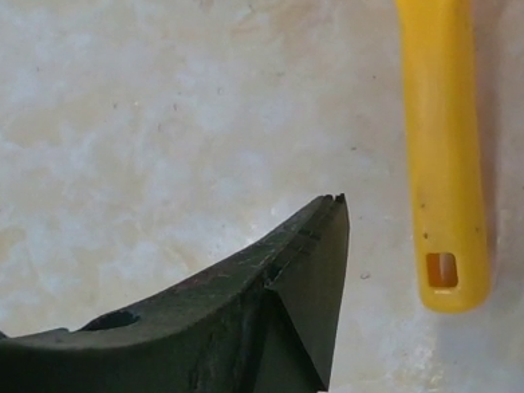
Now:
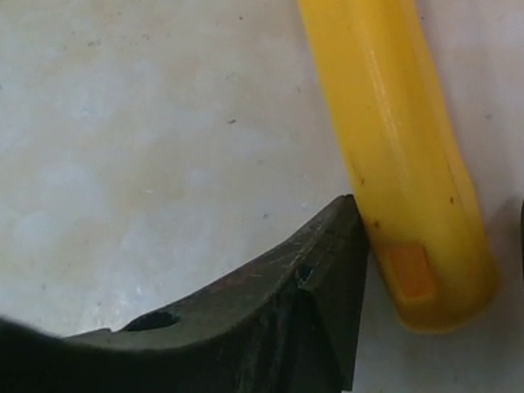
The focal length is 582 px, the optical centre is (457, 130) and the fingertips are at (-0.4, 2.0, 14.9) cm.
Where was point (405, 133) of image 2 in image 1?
[454, 184]
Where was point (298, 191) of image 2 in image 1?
[384, 205]
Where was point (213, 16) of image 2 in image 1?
[357, 71]
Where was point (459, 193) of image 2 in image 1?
[481, 228]
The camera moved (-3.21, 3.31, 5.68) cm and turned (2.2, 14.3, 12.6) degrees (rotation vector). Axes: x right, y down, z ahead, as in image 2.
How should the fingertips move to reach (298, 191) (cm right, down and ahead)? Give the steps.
Same point in image 1: (384, 205)
Lens distortion: small
Without the rotation = (384, 205) rotated by (-2.2, -14.3, -12.6) degrees = (251, 265)
Disparity in y = 265 − 191 = 74 px
Pixels from centre = 265 − 130 = 135 px
Depth = (focal length × move down − pixels from centre × move ahead) ÷ disparity = (582 × 3.31 − 135 × 5.68) ÷ 74 = (1926.42 − 766.8) ÷ 74 = 1159.62 ÷ 74 = 15.7 cm
Right of the camera = (x − centre x) × depth ÷ focal length = (298 − 457) × 15.7 ÷ 582 = -4.3 cm
Down from the camera = (y − centre y) × depth ÷ focal length = (191 − 130) × 15.7 ÷ 582 = 1.6 cm
From the fingertips = (right, down, depth) − fingertips = (-4.3, 1.6, 15.7) − (-0.4, 2.0, 14.9) = (-3.9, -0.4, 0.8) cm
Between the fingers? maybe
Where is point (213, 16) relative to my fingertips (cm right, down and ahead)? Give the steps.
Same point in image 1: (357, 71)
Lens distortion: small
Without the rotation = (357, 71) rotated by (-2.2, -14.3, -12.6) degrees = (190, 131)
Disparity in y = 131 − 16 = 115 px
Pixels from centre = 131 − 130 = 1 px
Depth = (focal length × move down − pixels from centre × move ahead) ÷ disparity = (582 × 3.31 − 1 × 5.68) ÷ 115 = (1926.42 − 5.68) ÷ 115 = 1920.74 ÷ 115 = 16.7 cm
Right of the camera = (x − centre x) × depth ÷ focal length = (213 − 457) × 16.7 ÷ 582 = -7.0 cm
Down from the camera = (y − centre y) × depth ÷ focal length = (16 − 130) × 16.7 ÷ 582 = -3.3 cm
From the fingertips = (right, down, depth) − fingertips = (-7.0, -3.3, 16.7) − (-0.4, 2.0, 14.9) = (-6.6, -5.3, 1.8) cm
Between the fingers? no
